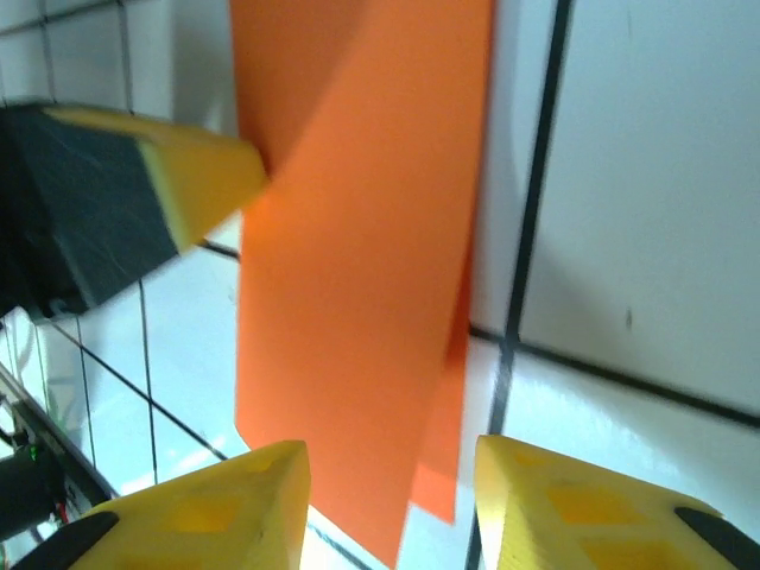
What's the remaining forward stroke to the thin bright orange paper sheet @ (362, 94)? 7.2 centimeters
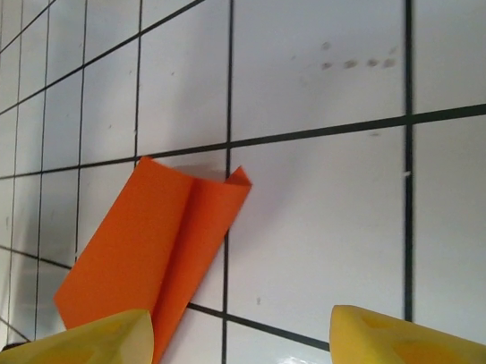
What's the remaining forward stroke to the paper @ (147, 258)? 9.3 centimeters
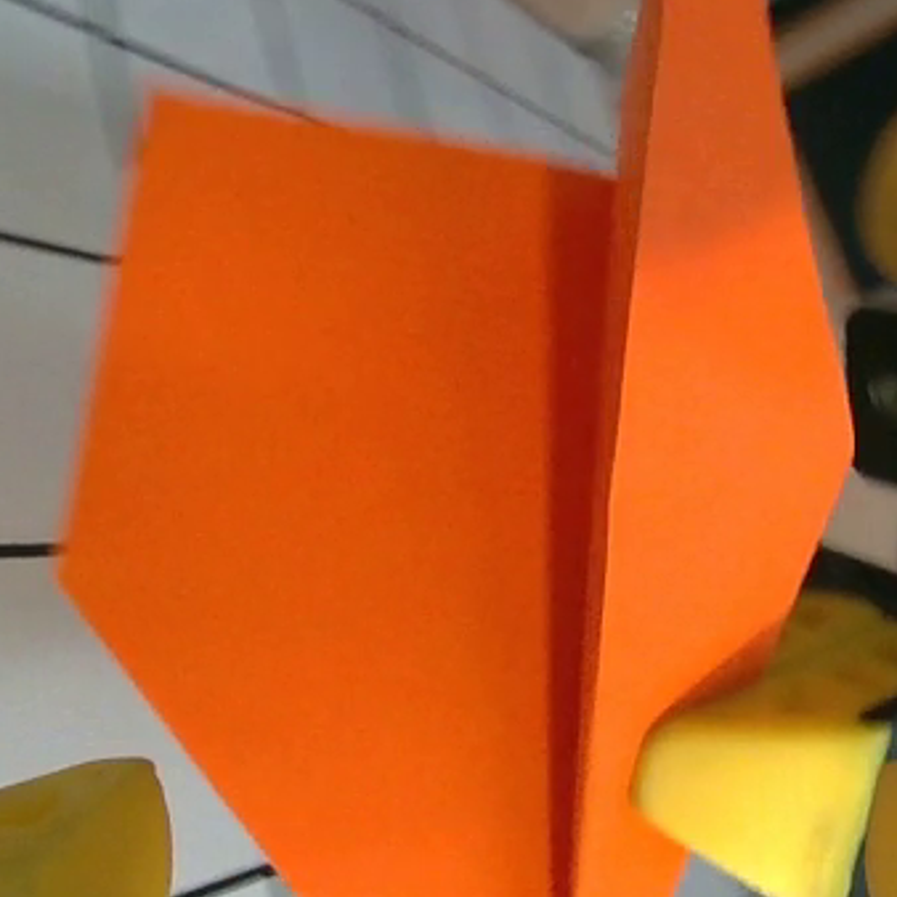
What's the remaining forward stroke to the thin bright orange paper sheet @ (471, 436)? 8.3 centimeters
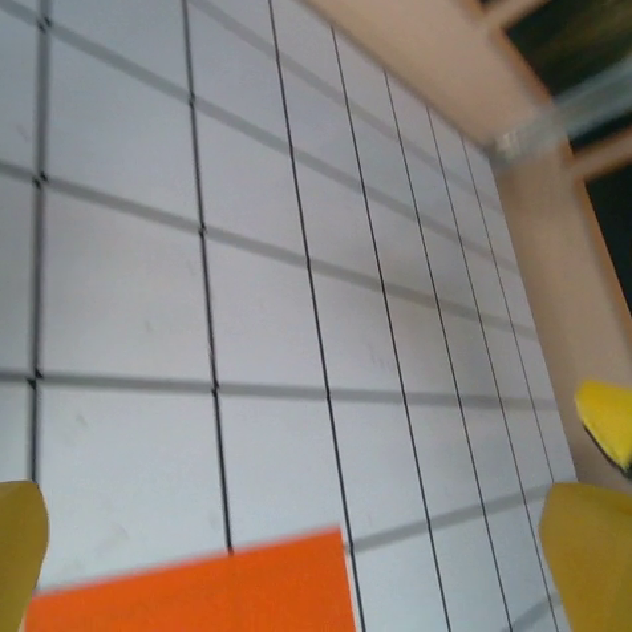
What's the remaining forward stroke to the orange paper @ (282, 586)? 12.3 centimeters
